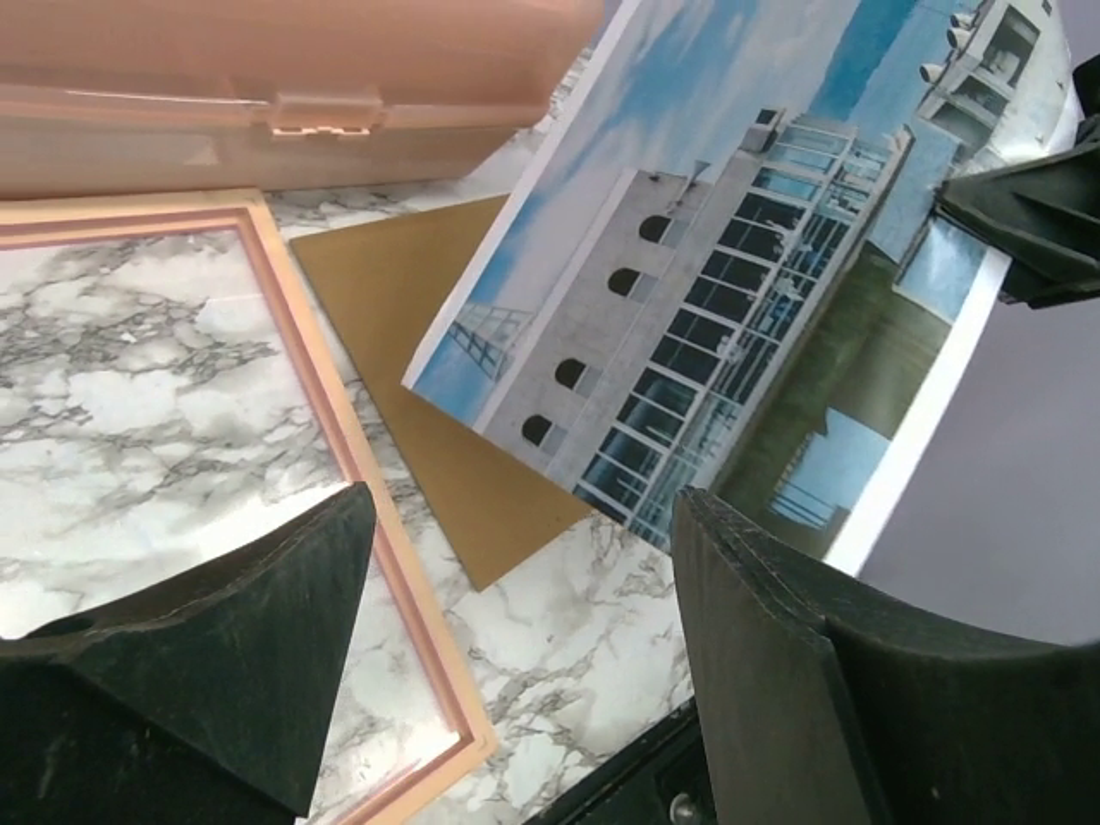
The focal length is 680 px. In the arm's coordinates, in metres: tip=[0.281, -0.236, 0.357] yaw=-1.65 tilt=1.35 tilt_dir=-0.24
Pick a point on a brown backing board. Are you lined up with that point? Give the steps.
Brown backing board: pixel (384, 275)
Going straight down, the gripper lands at: (212, 643)
Offset right in the image ≈ 0.071 m
Offset up in the image ≈ 0.292 m
Image right, in the arm's axes = (cos(yaw), sin(yaw)) = (cos(-1.65), sin(-1.65)) = (-0.079, -0.997)
Image up, in the arm's axes = (-sin(yaw), cos(yaw)) = (0.997, -0.079)
Move = offset right · image right + offset up · image up = 0.071 · (-0.079, -0.997) + 0.292 · (0.997, -0.079) = (0.286, -0.094) m
Target = tip + move = (0.281, -0.236) + (0.286, -0.094) = (0.567, -0.330) m
Distance to move = √(0.286² + (-0.094)²) = 0.301 m
Lined up (within 0.02 m)? 0.301 ≥ 0.02, so no
